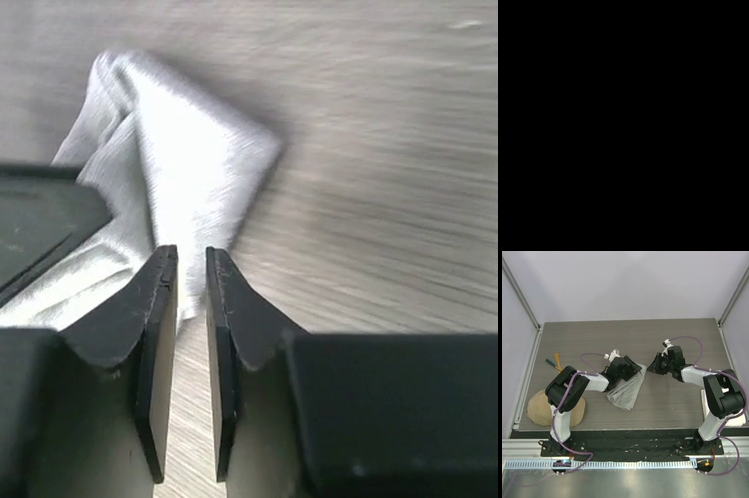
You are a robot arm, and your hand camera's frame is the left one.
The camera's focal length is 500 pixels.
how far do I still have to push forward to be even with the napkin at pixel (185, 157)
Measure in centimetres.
approx. 5.8 centimetres
